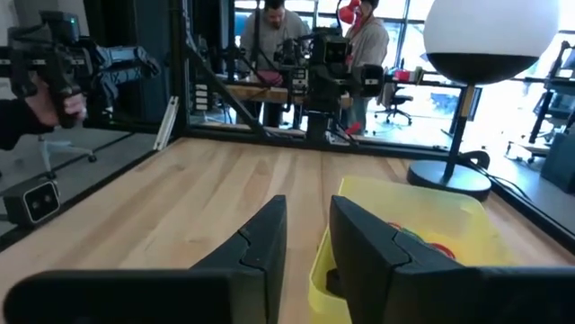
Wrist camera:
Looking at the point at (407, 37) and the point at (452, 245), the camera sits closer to the point at (452, 245).
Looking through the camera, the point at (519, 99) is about 3.65 metres away.
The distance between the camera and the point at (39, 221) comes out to 0.37 metres.
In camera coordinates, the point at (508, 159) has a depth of 3.56 metres.
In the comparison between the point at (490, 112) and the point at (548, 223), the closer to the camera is the point at (548, 223).
